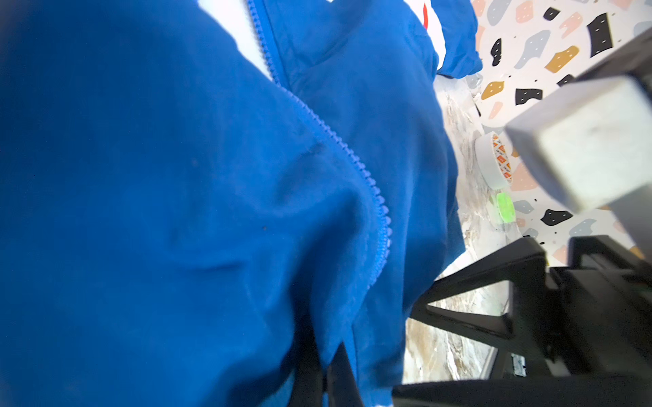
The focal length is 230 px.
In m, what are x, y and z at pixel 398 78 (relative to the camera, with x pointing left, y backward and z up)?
(-0.039, -0.116, 0.065)

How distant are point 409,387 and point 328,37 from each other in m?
0.163

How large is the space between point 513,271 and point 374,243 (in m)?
0.090

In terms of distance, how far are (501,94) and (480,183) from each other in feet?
0.810

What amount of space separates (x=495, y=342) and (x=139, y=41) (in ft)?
0.665

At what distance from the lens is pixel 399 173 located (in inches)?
3.94

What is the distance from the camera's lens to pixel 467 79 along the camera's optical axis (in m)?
0.499

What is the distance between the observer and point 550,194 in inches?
3.29

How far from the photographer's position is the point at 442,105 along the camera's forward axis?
333 millimetres

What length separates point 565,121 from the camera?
0.066 m

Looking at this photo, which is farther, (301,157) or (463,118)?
(463,118)

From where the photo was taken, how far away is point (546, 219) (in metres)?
0.470

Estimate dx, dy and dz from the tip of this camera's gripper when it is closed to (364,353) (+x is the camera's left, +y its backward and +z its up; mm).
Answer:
(-20, -7, -7)

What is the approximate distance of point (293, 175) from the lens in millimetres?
79

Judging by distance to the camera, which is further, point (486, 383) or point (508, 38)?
point (508, 38)

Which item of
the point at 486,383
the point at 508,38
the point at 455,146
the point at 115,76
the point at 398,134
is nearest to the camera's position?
the point at 115,76

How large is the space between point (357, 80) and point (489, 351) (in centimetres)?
30.0

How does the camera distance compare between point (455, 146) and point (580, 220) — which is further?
point (580, 220)

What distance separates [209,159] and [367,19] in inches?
4.85

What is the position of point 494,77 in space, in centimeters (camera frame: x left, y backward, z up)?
(-35.7, -47.1, 26.5)

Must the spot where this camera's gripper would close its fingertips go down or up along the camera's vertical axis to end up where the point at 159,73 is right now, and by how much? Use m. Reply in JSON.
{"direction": "up", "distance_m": 0.083}

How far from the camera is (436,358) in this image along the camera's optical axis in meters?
0.191

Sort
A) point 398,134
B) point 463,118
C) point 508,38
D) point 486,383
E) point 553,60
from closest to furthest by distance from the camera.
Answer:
point 486,383 → point 398,134 → point 463,118 → point 553,60 → point 508,38

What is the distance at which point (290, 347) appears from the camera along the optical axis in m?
0.082

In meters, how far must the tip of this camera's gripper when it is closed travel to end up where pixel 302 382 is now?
0.030

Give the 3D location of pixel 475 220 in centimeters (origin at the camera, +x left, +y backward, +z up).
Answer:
(-21.3, -31.5, -0.8)

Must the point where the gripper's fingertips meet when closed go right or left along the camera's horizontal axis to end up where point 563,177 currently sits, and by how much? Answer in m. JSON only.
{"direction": "right", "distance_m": 0.078}
